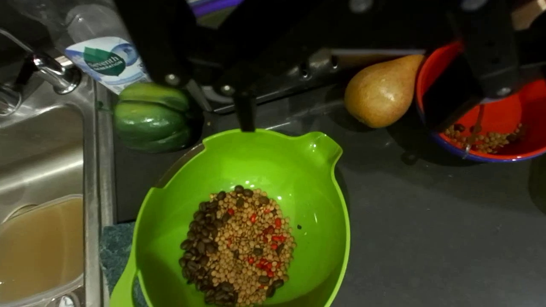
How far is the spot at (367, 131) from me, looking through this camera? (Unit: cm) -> 32.0 cm
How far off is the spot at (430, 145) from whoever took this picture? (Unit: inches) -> 11.9 in
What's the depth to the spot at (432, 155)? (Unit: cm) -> 29.9 cm
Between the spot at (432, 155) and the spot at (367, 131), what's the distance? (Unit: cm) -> 6.4 cm
